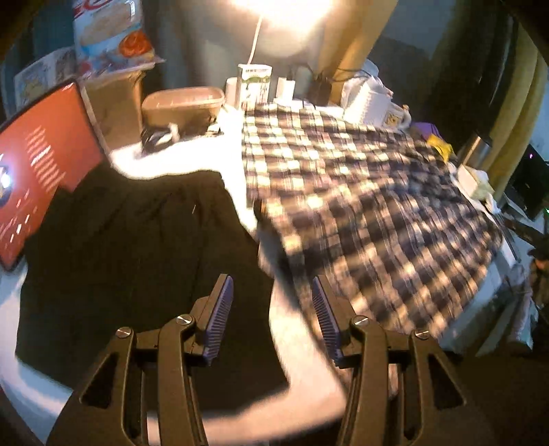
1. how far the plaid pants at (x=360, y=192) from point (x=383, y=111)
roughly 0.378 meters
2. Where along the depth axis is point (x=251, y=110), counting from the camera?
0.402 meters, roughly.
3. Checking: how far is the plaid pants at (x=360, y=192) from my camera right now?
The depth is 0.246 meters.
